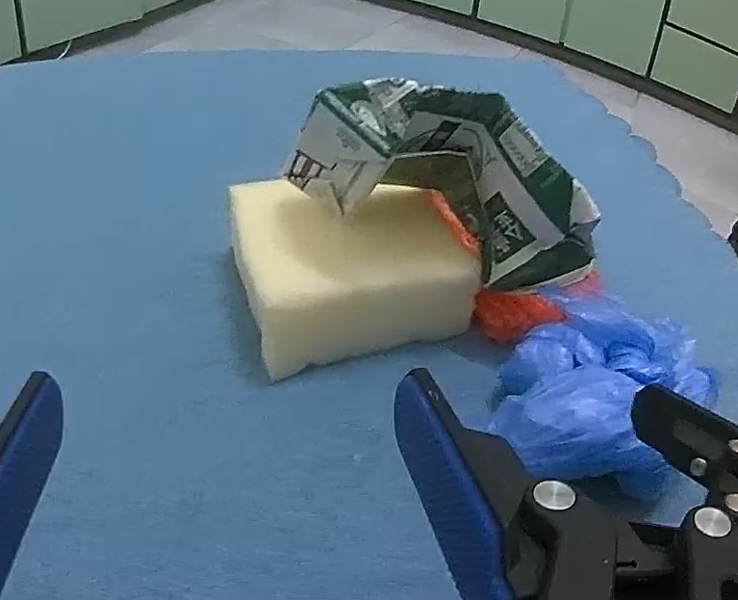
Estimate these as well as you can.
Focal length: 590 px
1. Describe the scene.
A pale yellow foam block sits on a blue surface, with a crumpled green and white printed carton resting on it. Beside them are some orange material and a crumpled blue plastic bag. Gripper fingers show at the bottom, and pale green cabinets stand in the background.
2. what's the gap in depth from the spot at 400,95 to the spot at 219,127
The front-to-back separation from the spot at 400,95 back to the spot at 219,127 is 14.9cm.
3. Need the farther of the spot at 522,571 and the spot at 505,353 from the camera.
Of the spot at 522,571 and the spot at 505,353, the one farther from the camera is the spot at 505,353.
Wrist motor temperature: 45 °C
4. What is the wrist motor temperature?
The wrist motor temperature is 45 °C.
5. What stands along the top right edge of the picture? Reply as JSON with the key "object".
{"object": "pale green cabinets"}
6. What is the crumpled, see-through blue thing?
A thin plastic bag
